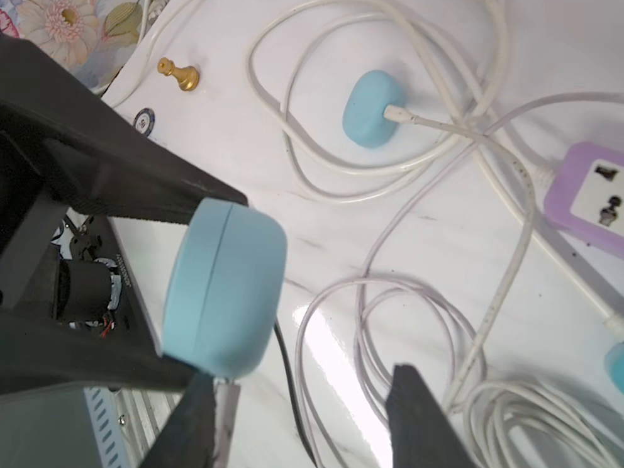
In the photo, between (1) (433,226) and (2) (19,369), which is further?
(1) (433,226)

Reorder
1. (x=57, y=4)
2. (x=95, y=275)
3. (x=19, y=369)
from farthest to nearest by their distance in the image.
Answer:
(x=57, y=4) > (x=95, y=275) > (x=19, y=369)

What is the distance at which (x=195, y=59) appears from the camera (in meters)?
0.48

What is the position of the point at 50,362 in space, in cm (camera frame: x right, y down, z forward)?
(-5.5, 2.5, 9.1)

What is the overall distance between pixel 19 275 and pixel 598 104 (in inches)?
12.77

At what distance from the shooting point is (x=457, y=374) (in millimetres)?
297

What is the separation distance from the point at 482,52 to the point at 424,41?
4.8 cm

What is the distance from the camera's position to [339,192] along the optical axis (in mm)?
361

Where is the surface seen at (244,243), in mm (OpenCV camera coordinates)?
(-16, 1, 97)

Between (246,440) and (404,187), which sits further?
(246,440)

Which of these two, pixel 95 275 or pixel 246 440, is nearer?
pixel 246 440

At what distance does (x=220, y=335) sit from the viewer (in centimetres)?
9.4

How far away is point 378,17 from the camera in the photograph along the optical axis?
1.175 ft

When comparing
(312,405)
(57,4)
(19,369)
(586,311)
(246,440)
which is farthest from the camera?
(57,4)

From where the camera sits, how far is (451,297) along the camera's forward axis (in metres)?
0.31

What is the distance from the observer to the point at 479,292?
0.989 ft

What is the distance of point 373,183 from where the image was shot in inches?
13.66

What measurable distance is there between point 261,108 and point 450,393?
0.28 metres

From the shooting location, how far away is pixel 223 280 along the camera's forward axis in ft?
0.31

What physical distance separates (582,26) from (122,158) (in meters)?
0.31

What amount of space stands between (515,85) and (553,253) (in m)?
0.11

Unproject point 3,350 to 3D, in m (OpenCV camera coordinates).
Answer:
(-0.063, 0.022, 0.087)

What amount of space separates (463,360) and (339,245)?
122 mm
